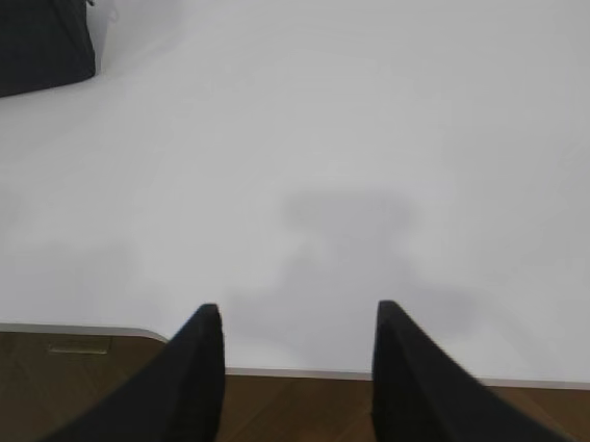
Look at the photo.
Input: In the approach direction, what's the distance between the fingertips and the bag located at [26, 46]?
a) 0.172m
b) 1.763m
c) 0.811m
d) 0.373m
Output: d) 0.373m
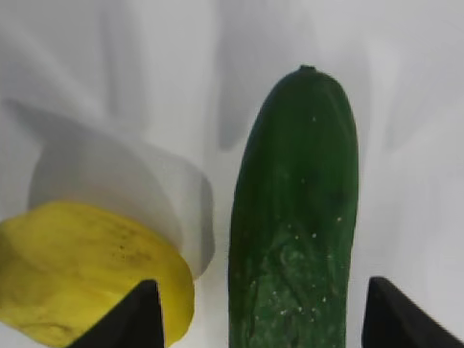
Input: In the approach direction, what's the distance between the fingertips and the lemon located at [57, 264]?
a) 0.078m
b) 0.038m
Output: b) 0.038m
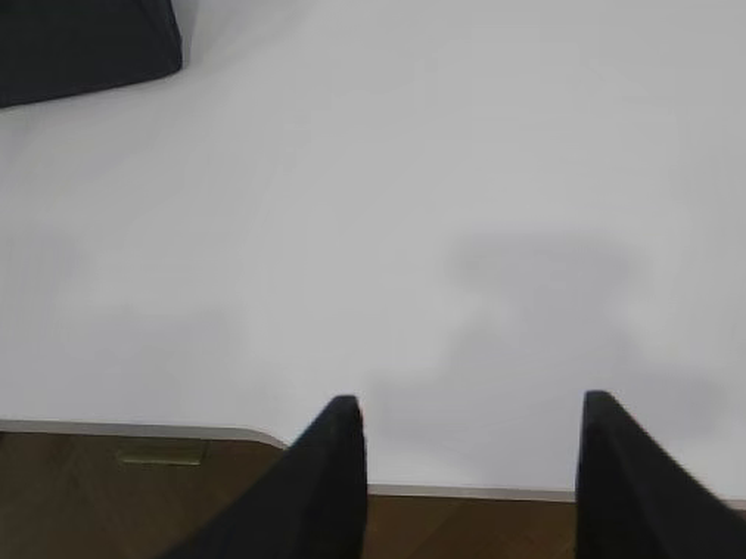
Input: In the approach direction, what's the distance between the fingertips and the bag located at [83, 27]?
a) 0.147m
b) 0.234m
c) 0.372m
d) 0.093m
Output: c) 0.372m
